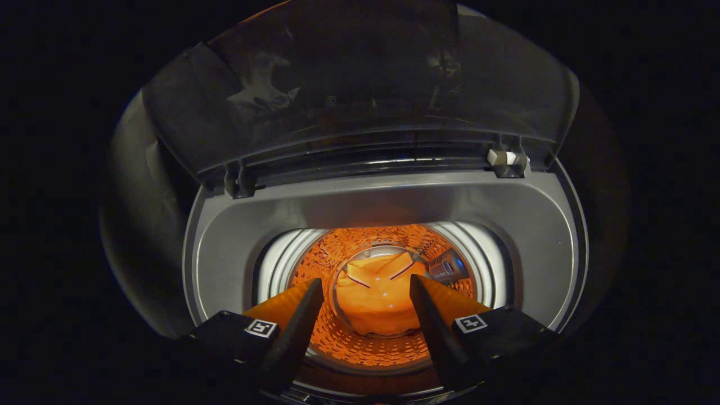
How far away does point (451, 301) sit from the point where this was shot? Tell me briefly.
It's about 3.7 inches away.
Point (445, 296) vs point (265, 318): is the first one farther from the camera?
Yes.
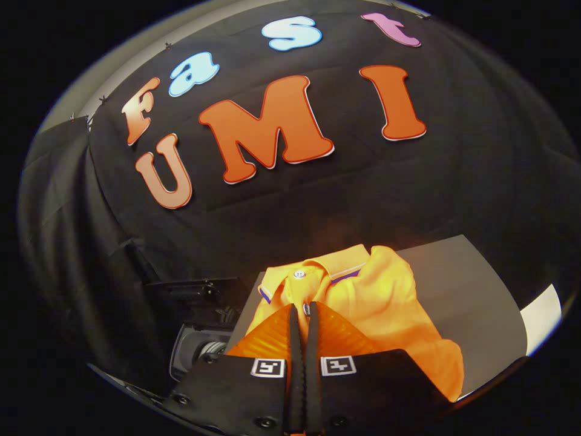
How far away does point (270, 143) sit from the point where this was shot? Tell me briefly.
It's about 22.1 inches away.
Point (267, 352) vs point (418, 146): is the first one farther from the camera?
No.
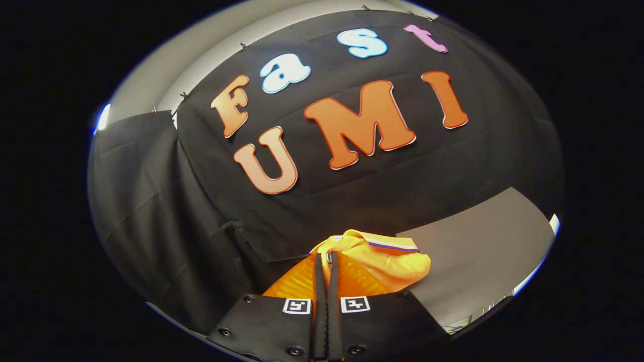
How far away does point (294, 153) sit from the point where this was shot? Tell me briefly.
It's about 26.6 inches away.
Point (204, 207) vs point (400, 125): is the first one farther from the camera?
Yes.
